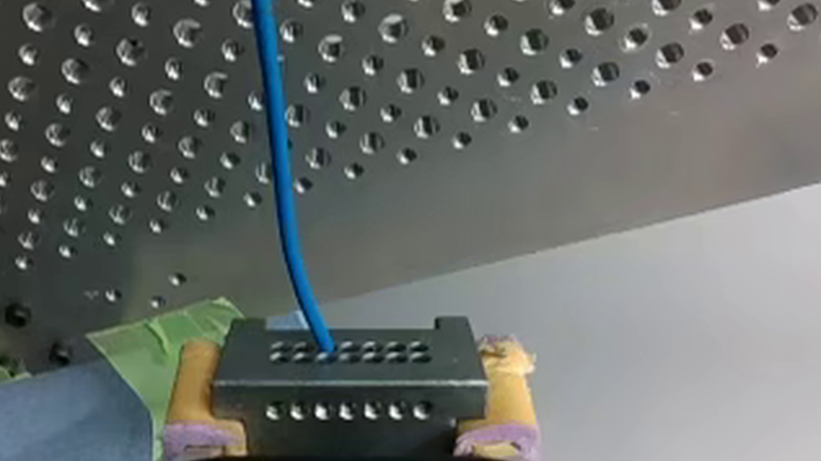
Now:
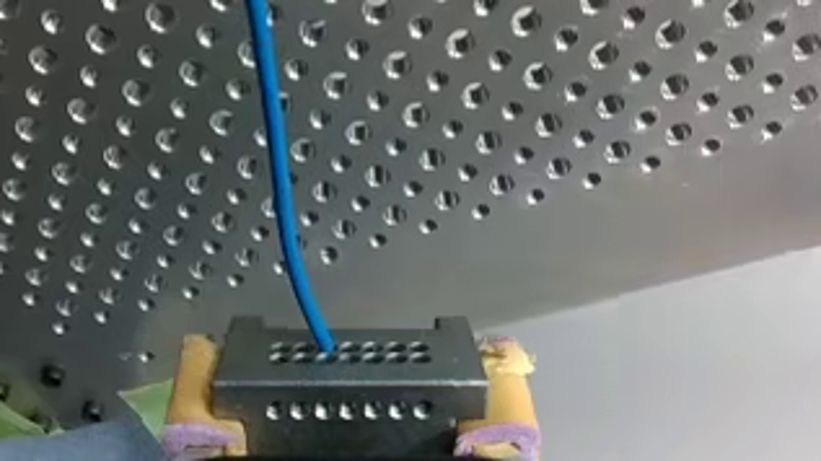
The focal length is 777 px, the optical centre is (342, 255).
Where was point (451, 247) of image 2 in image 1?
[431, 179]
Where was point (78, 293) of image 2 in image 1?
[42, 226]
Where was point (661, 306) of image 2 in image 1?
[647, 248]
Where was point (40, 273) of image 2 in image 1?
[1, 203]
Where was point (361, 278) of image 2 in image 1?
[337, 212]
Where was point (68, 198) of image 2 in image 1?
[27, 118]
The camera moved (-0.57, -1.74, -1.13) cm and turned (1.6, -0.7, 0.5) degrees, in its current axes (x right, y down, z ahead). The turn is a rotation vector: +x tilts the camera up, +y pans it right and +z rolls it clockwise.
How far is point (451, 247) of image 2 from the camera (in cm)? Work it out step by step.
In image 1: (431, 179)
Lens distortion: small
Corrected for the turn = (431, 179) rotated by (-1.6, 0.7, -0.5) degrees = (440, 200)
Shift in y = 200 - 247 = -47 px
Pixels from centre = 200 - 255 = -55 px
Depth = (focal length * move down - pixels from centre * move ahead) / shift = (777 * (-1.74) - (-55) * (-1.13)) / (-47) = (-1351.98 - 62.15) / (-47) = -1414.13 / (-47) = 30.1 cm
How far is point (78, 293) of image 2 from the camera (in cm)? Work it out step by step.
In image 1: (42, 226)
Lens distortion: small
Corrected for the turn = (42, 226) rotated by (-1.6, 0.7, -0.5) degrees = (53, 250)
Shift in y = 250 - 293 = -43 px
Pixels from centre = 250 - 255 = -5 px
Depth = (focal length * move down - pixels from centre * move ahead) / shift = (777 * (-1.74) - (-5) * (-1.13)) / (-43) = (-1351.98 - 5.65) / (-43) = -1357.63 / (-43) = 31.6 cm
